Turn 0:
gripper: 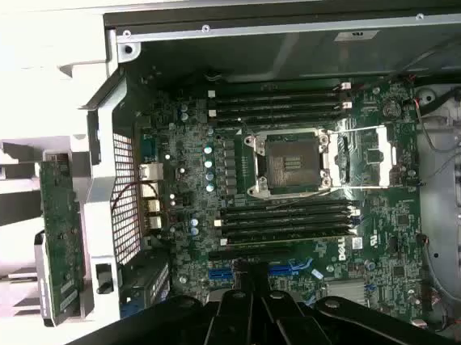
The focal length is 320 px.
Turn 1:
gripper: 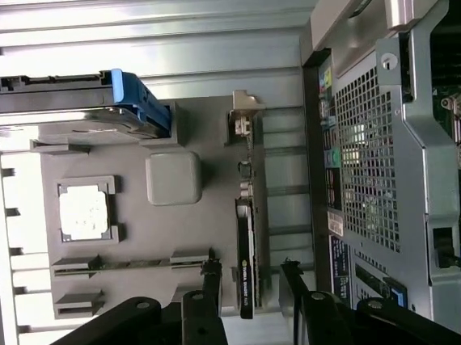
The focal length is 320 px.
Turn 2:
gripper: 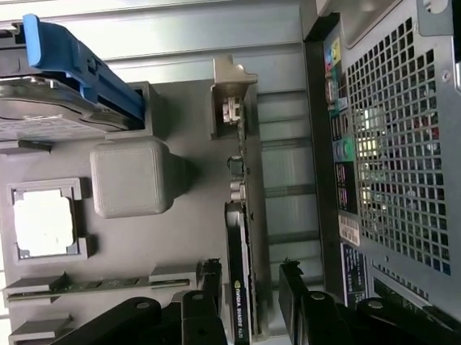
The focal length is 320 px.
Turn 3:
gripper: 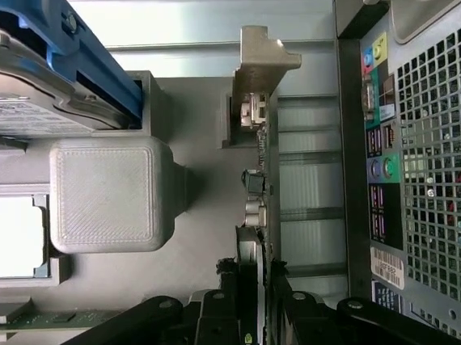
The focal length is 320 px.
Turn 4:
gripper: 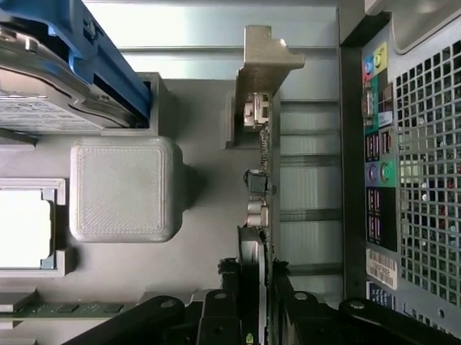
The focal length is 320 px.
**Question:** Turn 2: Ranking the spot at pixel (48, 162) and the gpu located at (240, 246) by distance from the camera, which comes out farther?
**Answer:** The spot at pixel (48, 162).

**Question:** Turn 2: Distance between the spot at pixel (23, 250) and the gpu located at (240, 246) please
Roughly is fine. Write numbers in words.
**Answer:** One hundred seventy-eight millimetres.

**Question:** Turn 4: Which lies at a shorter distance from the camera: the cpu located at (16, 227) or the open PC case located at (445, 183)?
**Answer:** The open PC case.

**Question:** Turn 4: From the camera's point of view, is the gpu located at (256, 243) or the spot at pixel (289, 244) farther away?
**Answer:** The spot at pixel (289, 244).

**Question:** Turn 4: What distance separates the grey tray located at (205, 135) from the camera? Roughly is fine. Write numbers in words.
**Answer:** Two hundred twenty-four millimetres.

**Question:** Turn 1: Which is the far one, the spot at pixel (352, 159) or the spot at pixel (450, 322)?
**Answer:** The spot at pixel (352, 159).

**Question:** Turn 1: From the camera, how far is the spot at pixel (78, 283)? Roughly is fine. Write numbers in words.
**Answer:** Three hundred nine millimetres.

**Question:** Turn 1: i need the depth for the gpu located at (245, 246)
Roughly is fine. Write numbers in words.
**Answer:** Two hundred forty millimetres.

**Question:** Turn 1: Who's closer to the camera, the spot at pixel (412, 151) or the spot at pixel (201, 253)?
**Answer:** The spot at pixel (412, 151).

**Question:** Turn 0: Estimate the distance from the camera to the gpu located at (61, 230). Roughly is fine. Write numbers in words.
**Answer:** Three hundred eight millimetres.

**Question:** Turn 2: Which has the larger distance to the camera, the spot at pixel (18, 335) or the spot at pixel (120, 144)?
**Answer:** The spot at pixel (18, 335).

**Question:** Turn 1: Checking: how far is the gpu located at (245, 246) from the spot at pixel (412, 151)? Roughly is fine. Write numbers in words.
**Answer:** One hundred thirty-three millimetres.

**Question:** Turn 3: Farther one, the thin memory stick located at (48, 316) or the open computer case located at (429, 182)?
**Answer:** The thin memory stick.

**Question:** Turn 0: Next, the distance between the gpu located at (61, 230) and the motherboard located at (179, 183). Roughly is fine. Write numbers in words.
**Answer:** One hundred twenty-five millimetres.

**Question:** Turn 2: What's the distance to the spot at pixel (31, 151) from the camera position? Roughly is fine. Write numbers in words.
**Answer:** Two hundred forty-five millimetres.

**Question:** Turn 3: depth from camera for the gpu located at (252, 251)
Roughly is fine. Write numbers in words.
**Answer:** One hundred forty-six millimetres.

